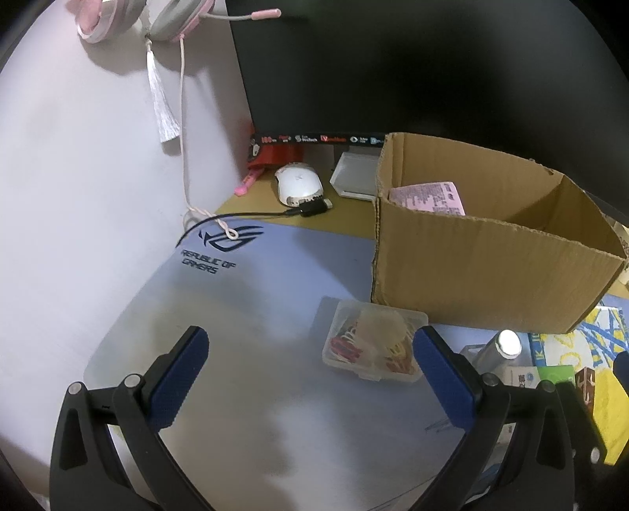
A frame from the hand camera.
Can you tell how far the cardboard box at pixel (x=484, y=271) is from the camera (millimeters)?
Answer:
Roughly 121 mm from the viewpoint.
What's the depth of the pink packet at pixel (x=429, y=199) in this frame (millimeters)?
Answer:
That's 186 mm.
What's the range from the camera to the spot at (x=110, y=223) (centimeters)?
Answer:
Looks like 21.9 cm.
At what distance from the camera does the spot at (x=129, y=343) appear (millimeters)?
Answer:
I'd estimate 187 mm.
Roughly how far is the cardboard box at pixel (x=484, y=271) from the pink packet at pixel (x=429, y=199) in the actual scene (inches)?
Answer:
My estimate is 3.5 in.
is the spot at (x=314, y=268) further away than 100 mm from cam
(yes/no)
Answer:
yes
